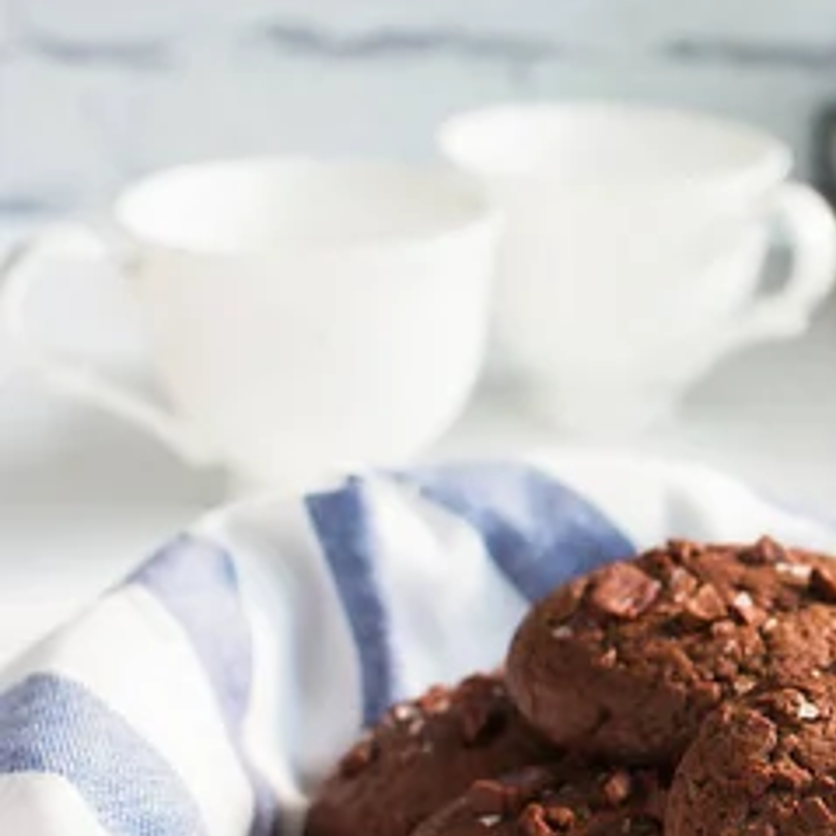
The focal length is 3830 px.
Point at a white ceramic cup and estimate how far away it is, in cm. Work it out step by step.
Position in the image: (638, 250)
Endpoints: (438, 145), (834, 285)
Size in the image = sqrt((834 - 438)^2 + (285 - 145)^2) = 420 px
True size: about 10.9 cm
Depth = focal length * true size / size in the image = 3830 * 10.9 / 420 = 99.4 cm
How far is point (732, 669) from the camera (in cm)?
70.2
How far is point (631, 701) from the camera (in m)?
0.699
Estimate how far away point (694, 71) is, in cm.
118.0
